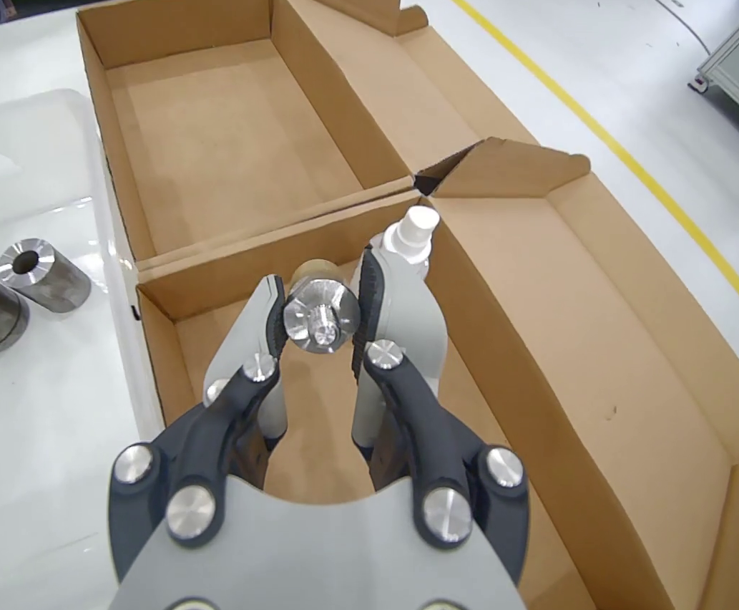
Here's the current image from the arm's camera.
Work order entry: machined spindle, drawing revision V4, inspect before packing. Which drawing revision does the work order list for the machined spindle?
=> The work order lists drawing revision V4.
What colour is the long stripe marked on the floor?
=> Yellow
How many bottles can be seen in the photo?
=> There is one bottle.
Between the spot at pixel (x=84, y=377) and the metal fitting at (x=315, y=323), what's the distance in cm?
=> Approx. 23.0 cm.
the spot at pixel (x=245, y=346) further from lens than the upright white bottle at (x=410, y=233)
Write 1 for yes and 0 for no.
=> 0
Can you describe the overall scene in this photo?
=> A two-fingered gripper holds a shiny metal part above an open cardboard box, with a white-capped bottle standing inside the box. Another open cardboard box sits behind it, and metal cylinders rest in a pale tray to the left. A light floor is visible at the upper right.
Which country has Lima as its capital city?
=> Peru
